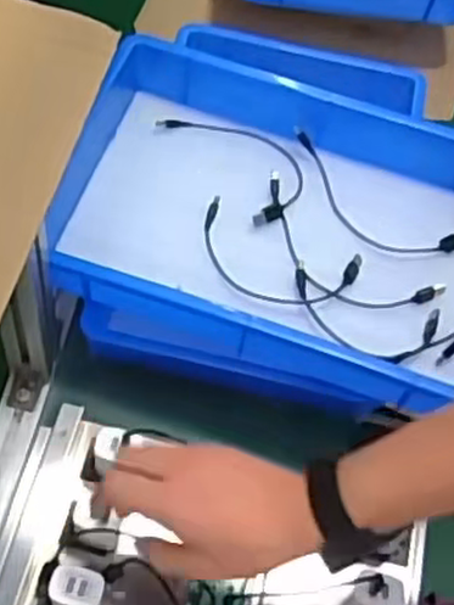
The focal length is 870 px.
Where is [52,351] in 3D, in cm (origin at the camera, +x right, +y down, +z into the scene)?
(-16.7, 4.7, 83.1)

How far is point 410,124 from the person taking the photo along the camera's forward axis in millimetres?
883

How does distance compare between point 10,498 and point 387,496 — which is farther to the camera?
point 10,498

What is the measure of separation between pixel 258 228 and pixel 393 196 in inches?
5.85

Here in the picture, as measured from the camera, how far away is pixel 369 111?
0.886 metres

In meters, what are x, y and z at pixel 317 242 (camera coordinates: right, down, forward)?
(0.087, -0.058, 0.852)

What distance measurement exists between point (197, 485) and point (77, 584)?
16.4 cm

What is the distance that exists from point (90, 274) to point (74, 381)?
0.142 metres

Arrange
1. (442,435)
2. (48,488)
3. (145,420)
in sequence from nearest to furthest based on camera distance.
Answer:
(442,435) → (48,488) → (145,420)

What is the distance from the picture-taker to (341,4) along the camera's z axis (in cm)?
105.9

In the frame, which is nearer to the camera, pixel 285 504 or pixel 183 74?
pixel 285 504

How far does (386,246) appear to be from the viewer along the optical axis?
0.860 meters

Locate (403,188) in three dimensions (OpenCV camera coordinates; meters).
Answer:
(0.180, -0.117, 0.905)

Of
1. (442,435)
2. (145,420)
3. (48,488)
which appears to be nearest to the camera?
(442,435)

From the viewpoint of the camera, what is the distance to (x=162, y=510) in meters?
0.577

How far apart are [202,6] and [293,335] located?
2.139 ft

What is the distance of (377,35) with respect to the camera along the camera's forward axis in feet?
3.733

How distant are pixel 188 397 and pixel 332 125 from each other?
31.2 cm

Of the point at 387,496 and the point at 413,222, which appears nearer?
the point at 387,496

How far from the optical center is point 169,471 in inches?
23.06

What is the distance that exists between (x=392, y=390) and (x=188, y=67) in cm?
39.0

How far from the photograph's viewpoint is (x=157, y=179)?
87.2 centimetres

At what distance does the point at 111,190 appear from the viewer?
0.857 meters
